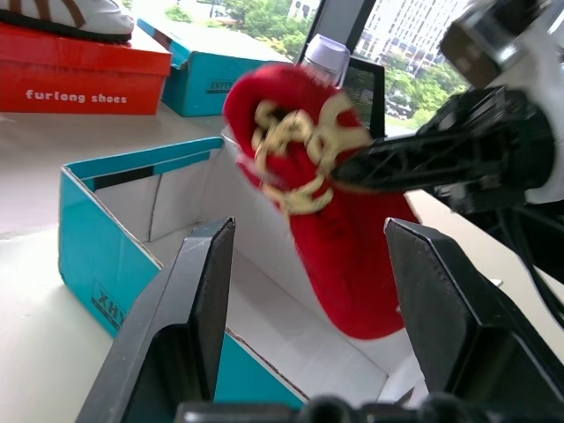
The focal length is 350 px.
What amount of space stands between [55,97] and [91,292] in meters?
0.256

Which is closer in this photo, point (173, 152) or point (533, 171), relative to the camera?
point (533, 171)

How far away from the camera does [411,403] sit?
0.195m

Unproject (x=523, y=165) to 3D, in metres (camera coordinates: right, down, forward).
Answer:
(0.110, -0.022, 0.156)

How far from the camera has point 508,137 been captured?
155 millimetres

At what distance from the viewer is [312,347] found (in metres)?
0.252

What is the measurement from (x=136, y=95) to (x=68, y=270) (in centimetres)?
27.5

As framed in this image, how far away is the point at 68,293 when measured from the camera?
218 mm

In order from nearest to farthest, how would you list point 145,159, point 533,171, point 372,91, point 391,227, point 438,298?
point 438,298, point 391,227, point 533,171, point 145,159, point 372,91

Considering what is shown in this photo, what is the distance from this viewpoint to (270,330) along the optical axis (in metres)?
0.251

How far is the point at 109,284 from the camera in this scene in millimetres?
192

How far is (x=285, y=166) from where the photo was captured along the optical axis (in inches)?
6.51

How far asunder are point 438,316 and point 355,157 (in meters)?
0.099

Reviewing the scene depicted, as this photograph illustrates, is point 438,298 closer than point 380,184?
Yes

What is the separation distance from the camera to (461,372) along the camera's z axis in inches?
2.55

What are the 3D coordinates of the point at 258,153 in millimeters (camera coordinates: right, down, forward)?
(-11, -29, 169)

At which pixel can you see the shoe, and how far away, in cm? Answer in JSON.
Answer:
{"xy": [325, 220], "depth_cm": 16.9}

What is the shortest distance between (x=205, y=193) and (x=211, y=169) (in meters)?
0.024
